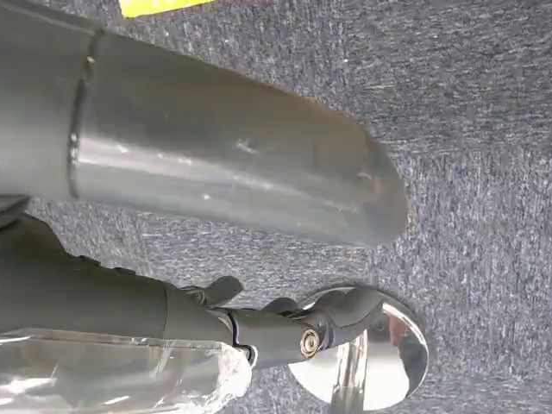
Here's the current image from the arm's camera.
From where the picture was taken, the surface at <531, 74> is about 53.5 cm away.
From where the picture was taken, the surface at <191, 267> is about 81.0 cm away.
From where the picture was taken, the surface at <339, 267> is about 72.9 cm away.
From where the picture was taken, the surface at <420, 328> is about 72.9 cm away.
